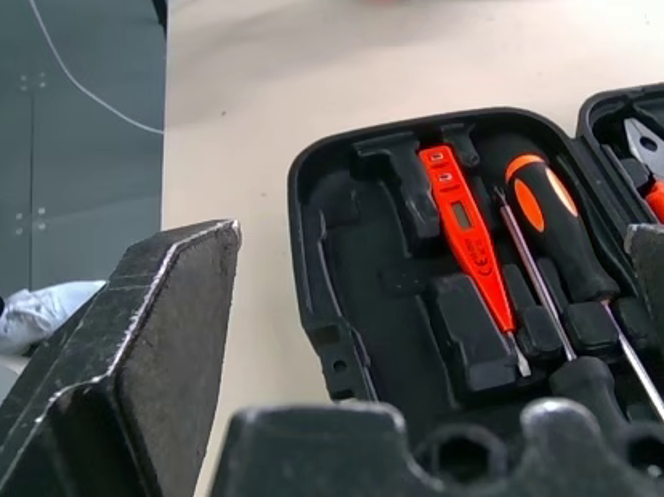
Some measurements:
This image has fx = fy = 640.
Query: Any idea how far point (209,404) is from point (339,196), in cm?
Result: Estimated: 21.4 cm.
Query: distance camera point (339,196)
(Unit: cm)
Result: Roughly 29.5 cm.
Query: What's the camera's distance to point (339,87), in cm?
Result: It's about 35.0 cm away.
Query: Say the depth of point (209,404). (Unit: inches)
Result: The depth is 3.4 in.
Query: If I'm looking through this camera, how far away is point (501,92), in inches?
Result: Depth: 13.5 in.
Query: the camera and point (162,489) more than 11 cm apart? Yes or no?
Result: No.
